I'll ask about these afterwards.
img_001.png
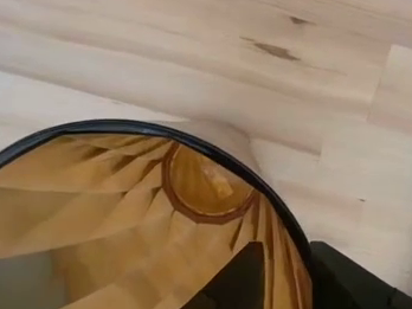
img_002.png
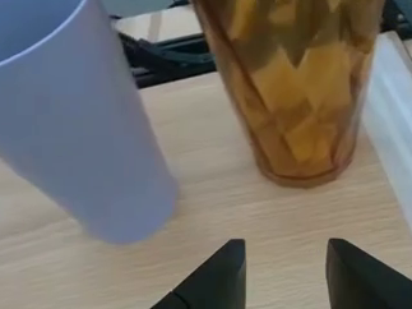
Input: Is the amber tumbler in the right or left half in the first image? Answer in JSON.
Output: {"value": "left"}
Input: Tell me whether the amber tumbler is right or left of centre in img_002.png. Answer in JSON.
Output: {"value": "right"}
